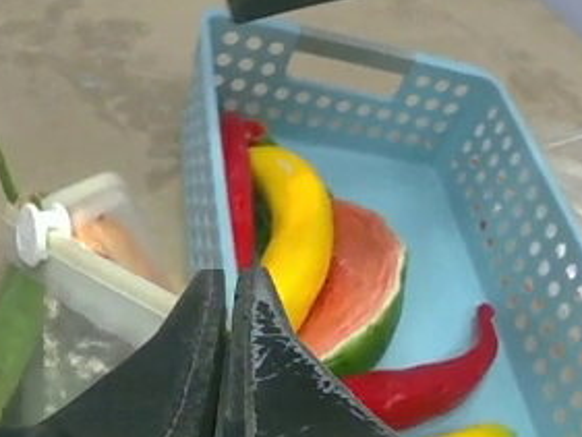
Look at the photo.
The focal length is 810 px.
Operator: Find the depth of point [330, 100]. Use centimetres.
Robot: 52.2 cm
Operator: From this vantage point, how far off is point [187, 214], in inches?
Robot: 17.6 in
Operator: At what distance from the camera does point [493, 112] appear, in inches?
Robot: 20.7 in
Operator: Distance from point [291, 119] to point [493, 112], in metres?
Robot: 0.133 m
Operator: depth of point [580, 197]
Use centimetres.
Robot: 62.1 cm
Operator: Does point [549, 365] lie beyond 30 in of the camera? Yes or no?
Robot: no
